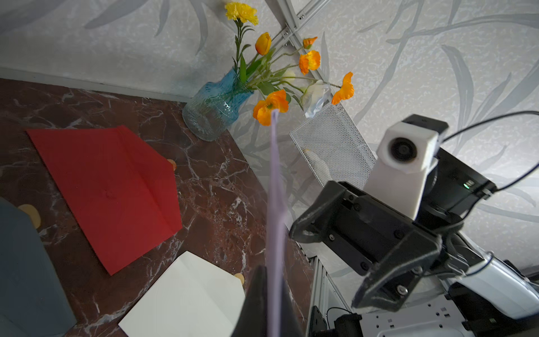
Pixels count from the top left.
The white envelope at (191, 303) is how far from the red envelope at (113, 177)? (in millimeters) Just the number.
239
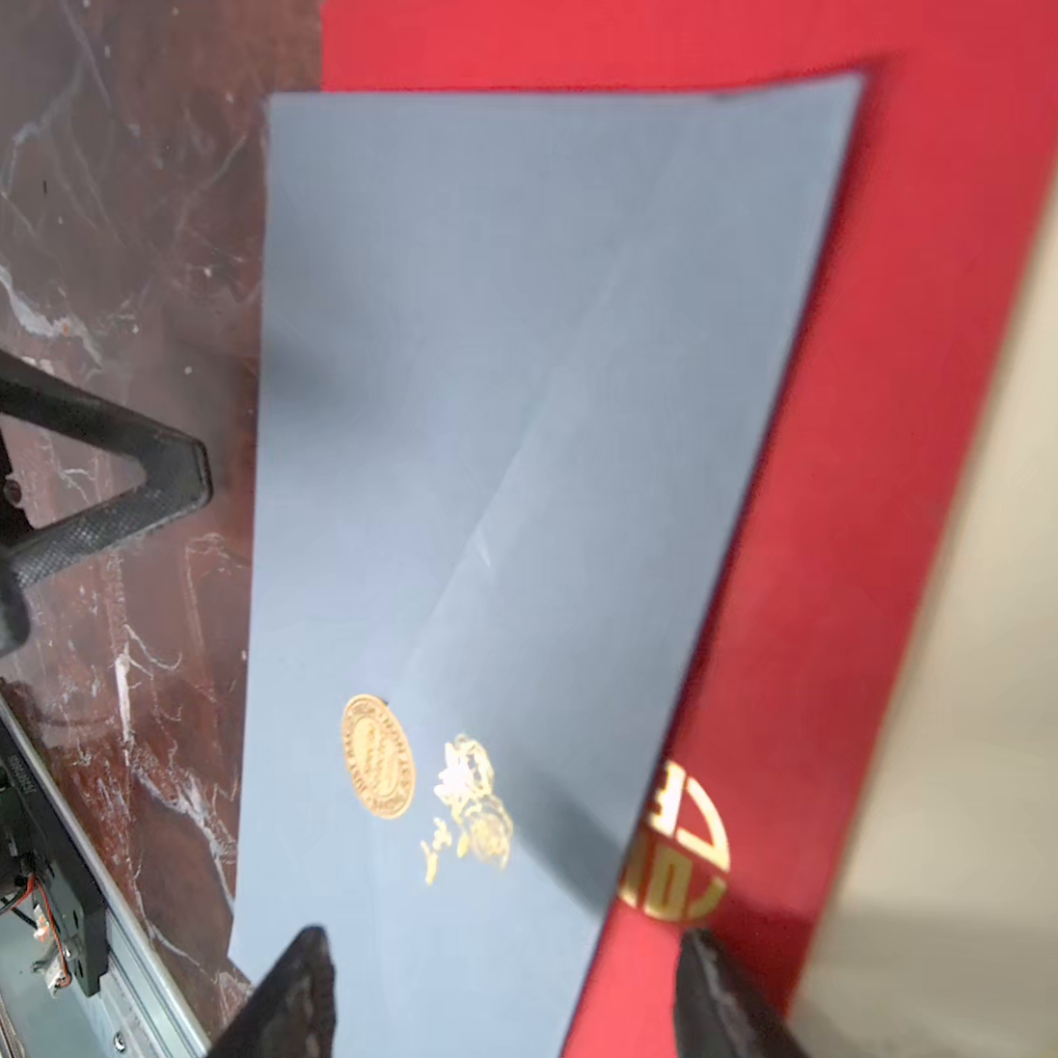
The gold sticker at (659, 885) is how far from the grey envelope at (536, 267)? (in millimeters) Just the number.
87
